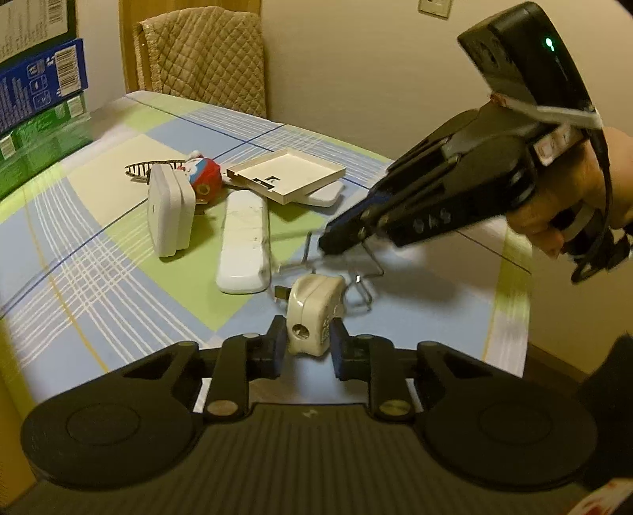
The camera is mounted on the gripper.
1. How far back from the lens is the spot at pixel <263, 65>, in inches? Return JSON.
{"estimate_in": 31.8}
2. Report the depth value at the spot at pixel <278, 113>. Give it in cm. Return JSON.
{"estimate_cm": 98.3}
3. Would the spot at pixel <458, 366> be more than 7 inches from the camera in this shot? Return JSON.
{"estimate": false}
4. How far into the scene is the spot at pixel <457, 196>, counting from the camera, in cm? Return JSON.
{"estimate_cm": 11.4}
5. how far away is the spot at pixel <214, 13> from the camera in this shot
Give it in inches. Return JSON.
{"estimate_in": 22.5}
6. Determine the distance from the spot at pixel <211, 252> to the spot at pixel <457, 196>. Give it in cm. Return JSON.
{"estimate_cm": 19.3}
